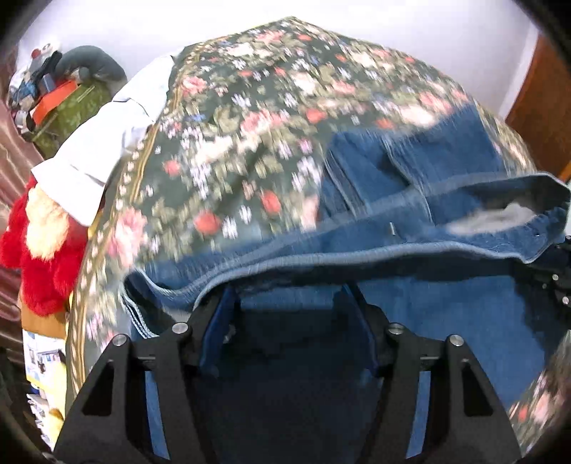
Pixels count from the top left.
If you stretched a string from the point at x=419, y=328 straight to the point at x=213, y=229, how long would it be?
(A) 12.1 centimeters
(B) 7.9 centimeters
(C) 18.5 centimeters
(C) 18.5 centimeters
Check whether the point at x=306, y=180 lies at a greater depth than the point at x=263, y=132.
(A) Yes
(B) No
(B) No
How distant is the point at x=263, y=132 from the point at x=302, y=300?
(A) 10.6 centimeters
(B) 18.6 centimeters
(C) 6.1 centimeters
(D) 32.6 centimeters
(B) 18.6 centimeters
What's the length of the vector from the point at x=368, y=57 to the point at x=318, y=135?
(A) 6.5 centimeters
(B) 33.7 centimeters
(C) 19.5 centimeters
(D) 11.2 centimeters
(B) 33.7 centimeters
